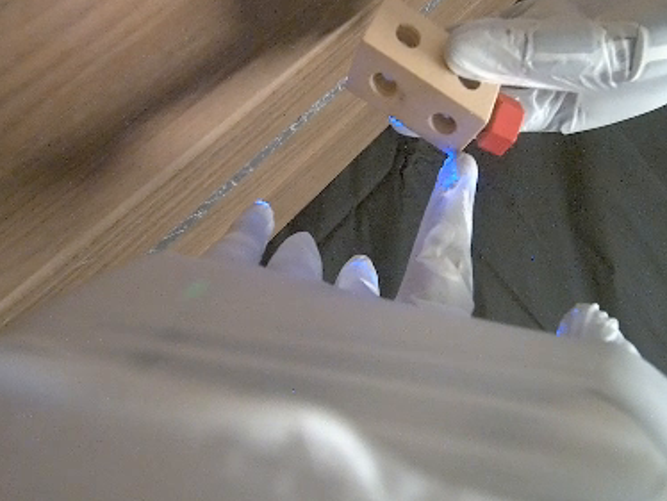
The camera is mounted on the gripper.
How wide should I open the fingers to get around the block near (419, 73)?
3.3 centimeters
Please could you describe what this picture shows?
White-covered fingers reach toward a light wooden block with holes and a red piece at its end, held by another white-covered hand above a dark cloth and beside a wooden surface.
How much does the block near (419, 73) measure along its longest side?
5.7 centimeters
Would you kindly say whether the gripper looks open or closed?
The gripper looks open, with its white fingers spread apart.
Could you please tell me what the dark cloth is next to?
A wooden surface.
